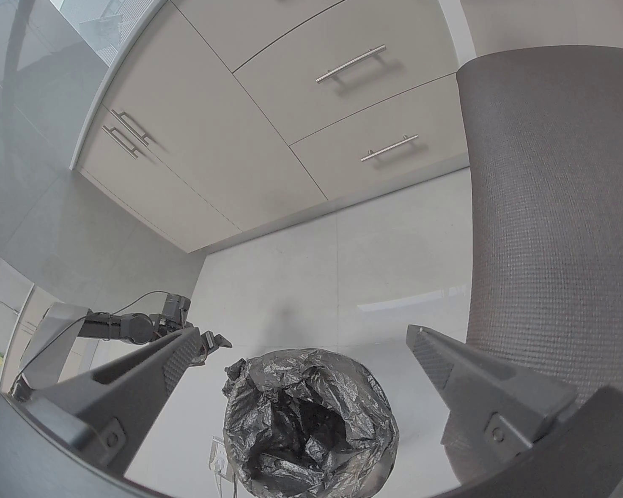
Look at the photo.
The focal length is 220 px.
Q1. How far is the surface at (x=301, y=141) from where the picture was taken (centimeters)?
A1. Around 50 centimeters.

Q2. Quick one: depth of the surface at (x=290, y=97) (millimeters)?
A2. The surface at (x=290, y=97) sits about 406 millimeters away.

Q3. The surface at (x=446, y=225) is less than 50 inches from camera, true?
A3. yes

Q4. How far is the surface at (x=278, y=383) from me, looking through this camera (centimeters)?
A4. Its depth is about 30 centimeters.

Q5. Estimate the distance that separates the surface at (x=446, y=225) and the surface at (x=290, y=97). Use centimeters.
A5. Close to 52 centimeters.

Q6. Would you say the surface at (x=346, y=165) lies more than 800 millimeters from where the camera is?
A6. no

